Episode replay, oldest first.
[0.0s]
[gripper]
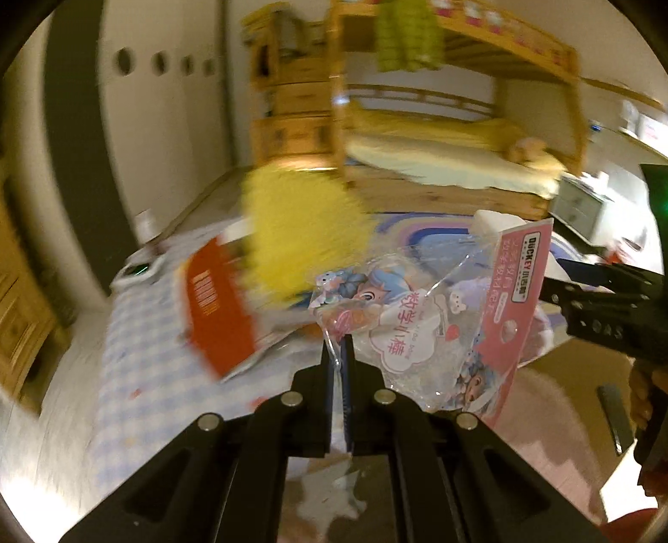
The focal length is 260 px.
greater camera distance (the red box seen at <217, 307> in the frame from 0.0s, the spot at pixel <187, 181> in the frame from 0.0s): the spot at pixel <187, 181> in the frame from 0.0s
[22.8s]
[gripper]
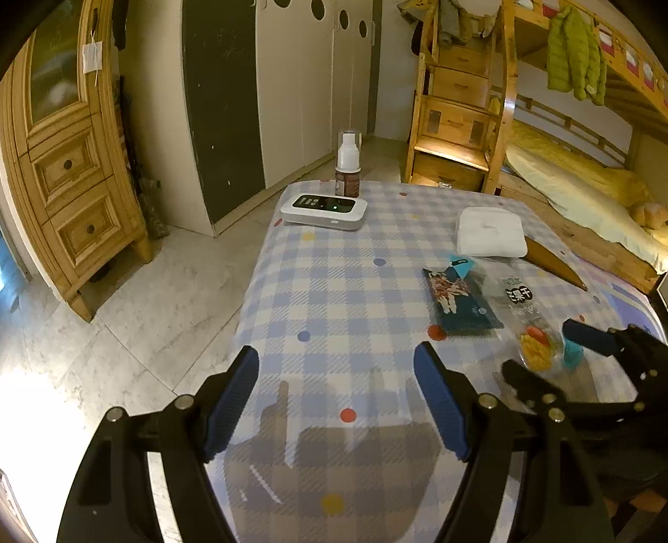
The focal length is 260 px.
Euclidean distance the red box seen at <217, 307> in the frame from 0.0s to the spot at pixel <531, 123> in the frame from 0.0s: 2.89 meters
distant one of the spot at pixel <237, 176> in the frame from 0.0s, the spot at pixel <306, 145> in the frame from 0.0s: the spot at pixel <237, 176> in the frame from 0.0s
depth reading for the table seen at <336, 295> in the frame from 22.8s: 0.21 meters
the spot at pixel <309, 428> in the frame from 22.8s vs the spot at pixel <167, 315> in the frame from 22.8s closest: the spot at pixel <309, 428> in the frame from 22.8s
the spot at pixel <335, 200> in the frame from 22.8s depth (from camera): 0.30 meters
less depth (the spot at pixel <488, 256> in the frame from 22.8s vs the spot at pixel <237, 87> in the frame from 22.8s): the spot at pixel <488, 256> in the frame from 22.8s
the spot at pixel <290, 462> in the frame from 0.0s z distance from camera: 0.15 meters
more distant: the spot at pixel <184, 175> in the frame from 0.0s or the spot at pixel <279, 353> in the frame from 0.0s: the spot at pixel <184, 175> in the frame from 0.0s
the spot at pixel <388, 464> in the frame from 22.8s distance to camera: 0.11 meters
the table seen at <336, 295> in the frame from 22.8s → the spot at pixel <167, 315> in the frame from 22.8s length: 0.73 meters
